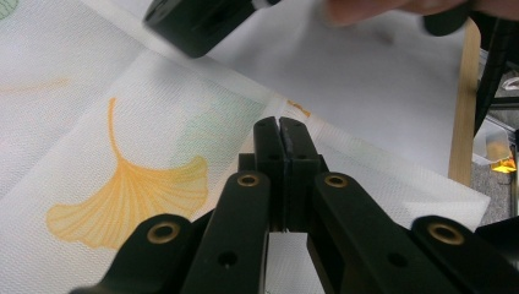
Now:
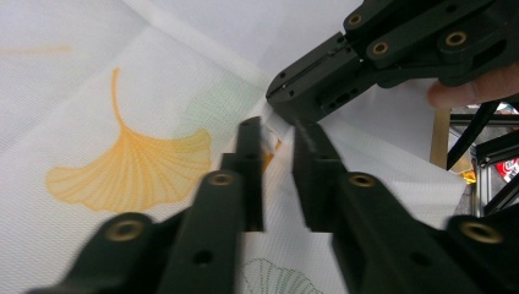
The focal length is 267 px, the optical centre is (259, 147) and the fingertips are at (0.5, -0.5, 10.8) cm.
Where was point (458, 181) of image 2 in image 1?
[480, 198]
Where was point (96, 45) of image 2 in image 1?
[92, 76]
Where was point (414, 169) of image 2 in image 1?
[431, 186]
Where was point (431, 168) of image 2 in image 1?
[450, 185]
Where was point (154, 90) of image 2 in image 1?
[150, 118]
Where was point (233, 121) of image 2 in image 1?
[230, 145]
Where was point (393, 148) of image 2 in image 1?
[405, 162]
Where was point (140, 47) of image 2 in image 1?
[136, 73]
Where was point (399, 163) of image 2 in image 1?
[414, 179]
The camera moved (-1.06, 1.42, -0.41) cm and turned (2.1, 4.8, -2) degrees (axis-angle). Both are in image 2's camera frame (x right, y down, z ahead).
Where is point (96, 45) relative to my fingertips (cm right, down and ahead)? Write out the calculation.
In image 1: (92, 76)
Lens distortion: small
With the camera's turn undone = (92, 76) rotated by (-2.1, -4.8, 2) degrees = (64, 76)
Parallax in x = 64 − 96 = -32 px
Pixels from centre = 64 − 259 = -195 px
Depth = (focal length × move right − pixels from centre × move ahead) / parallax = (267 × (-1.06) − (-195) × (-0.41)) / (-32) = (-283.02 − 79.95) / (-32) = -362.97 / (-32) = 11.3 cm
Right of the camera = (x − centre x) × depth / focal length = (96 − 259) × 11.3 / 267 = -6.9 cm
Down from the camera = (y − centre y) × depth / focal length = (45 − 147) × 11.3 / 267 = -4.3 cm
From the fingertips = (right, down, depth) − fingertips = (-6.9, -4.3, 11.3) − (0.5, -0.5, 10.8) = (-7.4, -3.8, 0.5) cm
Would the fingertips close on that exact spot? no
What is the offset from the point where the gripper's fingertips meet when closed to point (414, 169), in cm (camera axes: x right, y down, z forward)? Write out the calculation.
In image 1: (431, 186)
Lens distortion: small
With the camera's turn undone = (431, 186) rotated by (-2.1, -4.8, 2) degrees = (400, 199)
Parallax in y = 199 − 169 = 30 px
Pixels from centre = 199 − 147 = 52 px
Depth = (focal length × move down − pixels from centre × move ahead) / parallax = (267 × 1.42 − 52 × (-0.41)) / 30 = (379.14 − (-21.32)) / 30 = 400.46 / 30 = 13.3 cm
Right of the camera = (x − centre x) × depth / focal length = (414 − 259) × 13.3 / 267 = 7.7 cm
Down from the camera = (y − centre y) × depth / focal length = (169 − 147) × 13.3 / 267 = 1.1 cm
From the fingertips = (right, down, depth) − fingertips = (7.7, 1.1, 13.3) − (0.5, -0.5, 10.8) = (7.2, 1.6, 2.5) cm
Would the fingertips close on that exact spot? no
